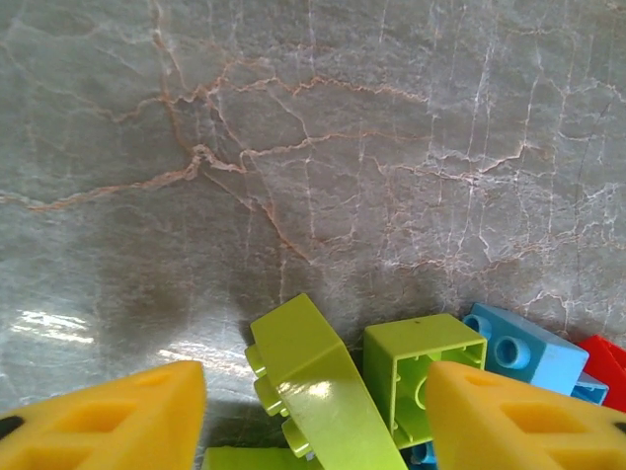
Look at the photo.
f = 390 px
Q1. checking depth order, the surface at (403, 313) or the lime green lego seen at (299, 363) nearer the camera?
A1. the lime green lego seen at (299, 363)

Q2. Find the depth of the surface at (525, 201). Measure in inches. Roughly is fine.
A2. 5 inches

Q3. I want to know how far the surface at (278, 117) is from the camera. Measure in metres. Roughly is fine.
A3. 0.10 metres

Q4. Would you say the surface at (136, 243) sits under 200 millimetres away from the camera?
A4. yes

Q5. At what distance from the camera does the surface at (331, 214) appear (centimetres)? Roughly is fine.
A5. 12 centimetres

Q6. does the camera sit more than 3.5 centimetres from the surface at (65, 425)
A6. yes

